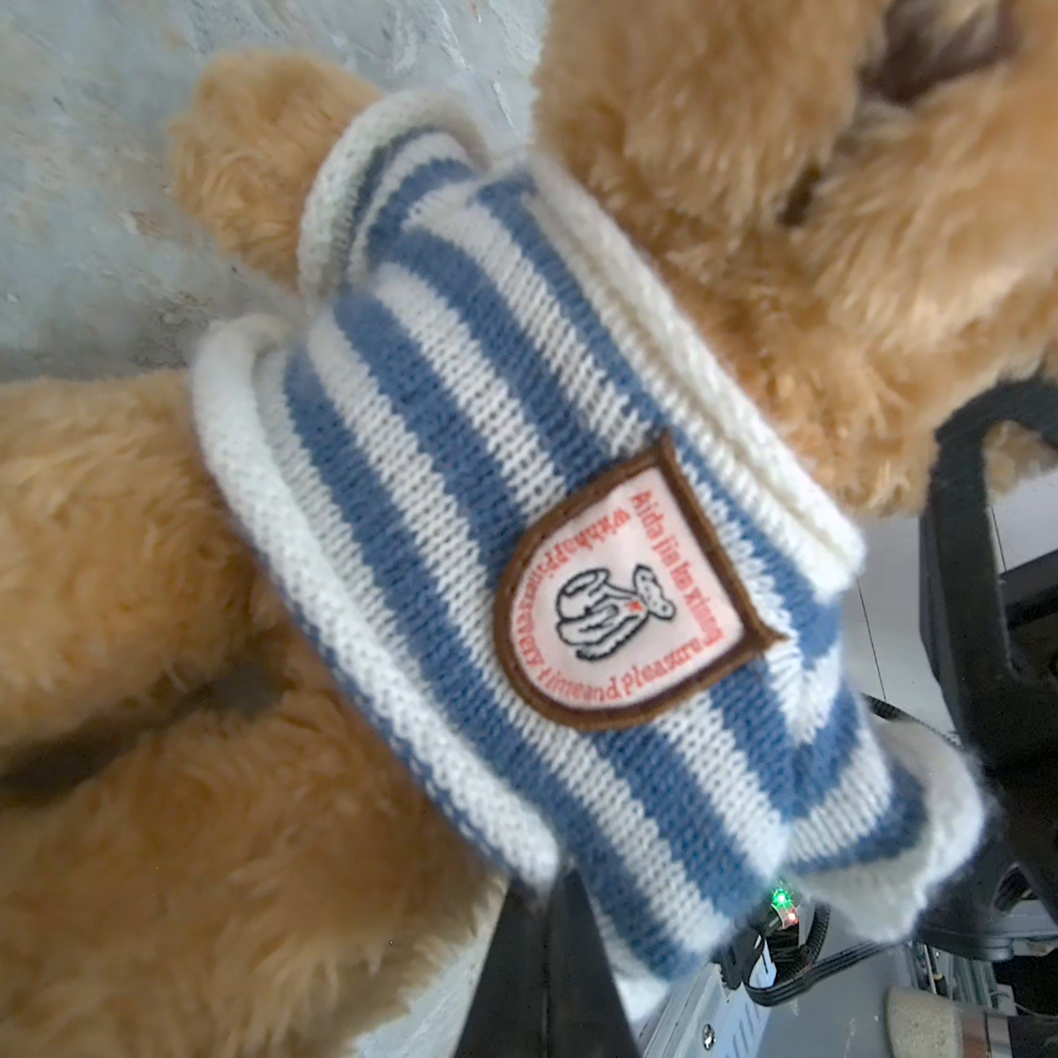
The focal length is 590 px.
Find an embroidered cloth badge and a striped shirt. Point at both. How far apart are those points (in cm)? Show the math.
Embroidered cloth badge: at (628, 622), depth: about 8.4 cm
Striped shirt: at (498, 358), depth: about 8.4 cm
Offset across the image: about 4.0 cm
Depth offset = 8.4 - 8.4 = 0.0 cm
Total distance = sqrt(offset across the image^2 + depth offset^2) = sqrt(4.0^2 + 0.0^2) = 4.0 cm
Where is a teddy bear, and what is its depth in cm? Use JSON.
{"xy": [87, 611], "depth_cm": 8.4}
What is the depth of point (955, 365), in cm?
8.7
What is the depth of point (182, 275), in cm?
16.0
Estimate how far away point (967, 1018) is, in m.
0.535
